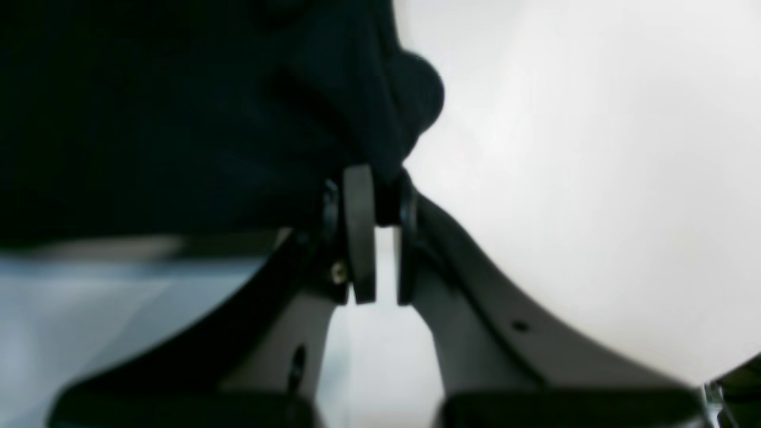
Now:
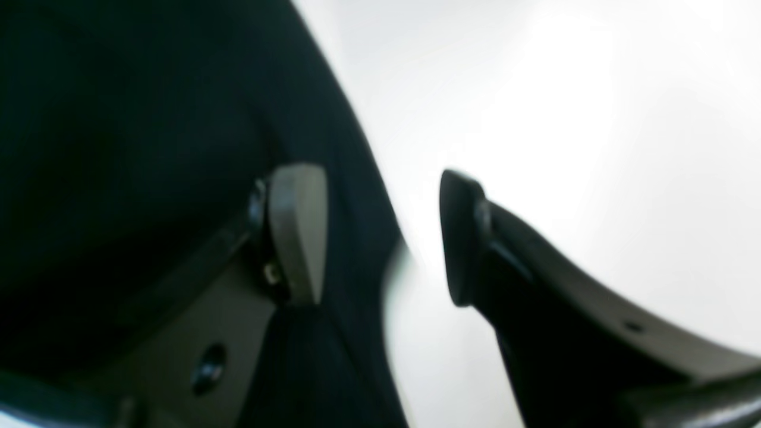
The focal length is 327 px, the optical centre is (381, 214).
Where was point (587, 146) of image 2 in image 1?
[597, 22]
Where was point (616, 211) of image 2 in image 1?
[614, 105]
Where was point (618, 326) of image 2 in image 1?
on the gripper
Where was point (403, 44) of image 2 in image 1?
out of view
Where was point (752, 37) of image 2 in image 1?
out of view
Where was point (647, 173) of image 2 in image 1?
[655, 67]
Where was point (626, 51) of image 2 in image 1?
out of view
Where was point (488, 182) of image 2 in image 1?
[477, 46]
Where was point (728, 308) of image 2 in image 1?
[703, 224]
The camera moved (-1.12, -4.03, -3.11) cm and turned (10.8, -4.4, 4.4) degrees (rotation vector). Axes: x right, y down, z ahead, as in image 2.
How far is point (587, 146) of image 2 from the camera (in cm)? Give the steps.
Match in image 1: (597, 22)
Lens distortion: small
Corrected for the turn = (597, 22) rotated by (-10.8, 4.4, -4.4) degrees = (600, 74)
Parallax in y = 74 − 146 = -72 px
Pixels from centre = 74 − 214 = -140 px
Depth = (focal length × move down − pixels from centre × move ahead) ÷ parallax = (327 × (-4.03) − (-140) × (-3.11)) ÷ (-72) = (-1317.81 − 435.4) ÷ (-72) = -1753.21 ÷ (-72) = 24.4 cm
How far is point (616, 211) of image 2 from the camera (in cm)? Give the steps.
Match in image 1: (614, 105)
Lens distortion: small
Corrected for the turn = (614, 105) rotated by (-10.8, 4.4, -4.4) degrees = (634, 148)
Parallax in y = 148 − 211 = -63 px
Pixels from centre = 148 − 214 = -66 px
Depth = (focal length × move down − pixels from centre × move ahead) ÷ parallax = (327 × (-4.03) − (-66) × (-3.11)) ÷ (-63) = (-1317.81 − 205.26) ÷ (-63) = -1523.07 ÷ (-63) = 24.2 cm
